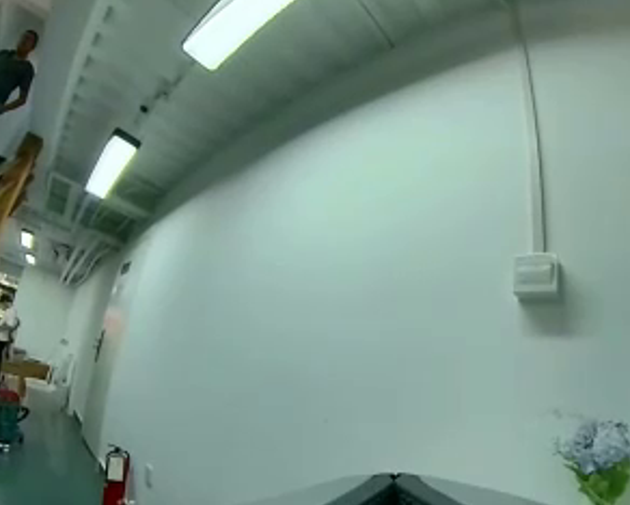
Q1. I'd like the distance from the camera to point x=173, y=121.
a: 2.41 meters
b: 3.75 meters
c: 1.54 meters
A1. a

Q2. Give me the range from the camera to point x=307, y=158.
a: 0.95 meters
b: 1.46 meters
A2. b

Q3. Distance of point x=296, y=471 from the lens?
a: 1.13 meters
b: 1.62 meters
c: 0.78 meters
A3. c

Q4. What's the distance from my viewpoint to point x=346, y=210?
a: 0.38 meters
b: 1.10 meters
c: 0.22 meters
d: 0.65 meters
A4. b

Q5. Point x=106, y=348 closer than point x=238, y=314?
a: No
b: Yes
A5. a

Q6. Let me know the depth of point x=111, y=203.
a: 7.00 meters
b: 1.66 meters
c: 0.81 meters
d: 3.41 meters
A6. d

